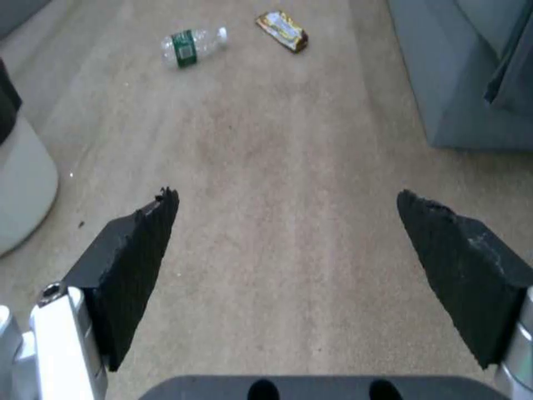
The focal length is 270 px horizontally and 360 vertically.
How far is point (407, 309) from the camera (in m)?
0.39
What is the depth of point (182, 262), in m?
0.45
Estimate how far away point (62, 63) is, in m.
0.79
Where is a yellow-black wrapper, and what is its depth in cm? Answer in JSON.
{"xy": [282, 30], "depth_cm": 76.1}
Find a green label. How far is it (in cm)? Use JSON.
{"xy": [191, 45], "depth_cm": 69.5}
